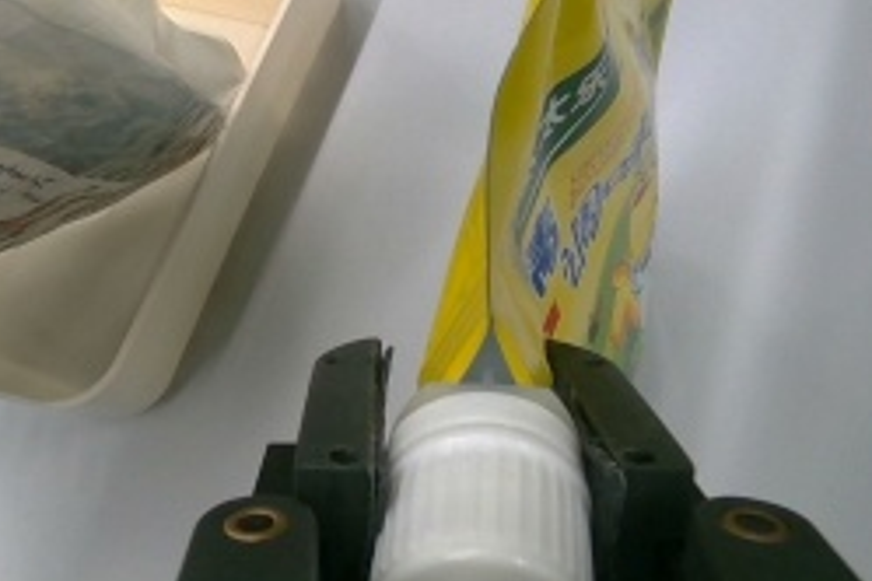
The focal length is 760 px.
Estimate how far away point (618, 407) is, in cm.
9.0
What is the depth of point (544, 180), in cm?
11.6
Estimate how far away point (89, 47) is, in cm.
15.5
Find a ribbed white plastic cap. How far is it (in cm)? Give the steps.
Position in the image: (485, 526)
Edges: (379, 539), (590, 539)
Apparent size = 590 - 379 = 211 px
True size ≈ 2.1 cm
Depth = focal length * true size / apparent size = 760 * 2.1 / 211 = 7.6 cm
